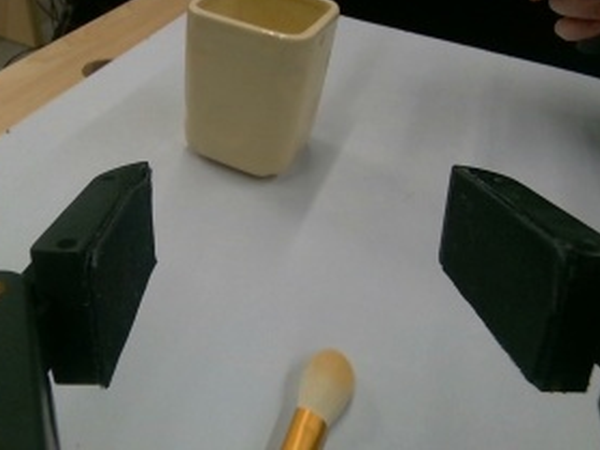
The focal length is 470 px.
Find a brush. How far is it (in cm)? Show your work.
Pixel: (325, 388)
Edges: (299, 396), (342, 409)
Size in pixels = √((342 − 299)² + (409 − 396)²) = 45 px
Real size ≈ 2.1 cm
Distance = focal length × real size ÷ size in pixels = 470 × 2.1 ÷ 45 = 21.9 cm
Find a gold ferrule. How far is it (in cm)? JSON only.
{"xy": [304, 425], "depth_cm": 20.3}
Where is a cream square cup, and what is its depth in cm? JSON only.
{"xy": [263, 108], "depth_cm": 29.8}
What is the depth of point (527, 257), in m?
0.077
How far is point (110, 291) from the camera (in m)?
0.075
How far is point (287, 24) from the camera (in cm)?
33.5
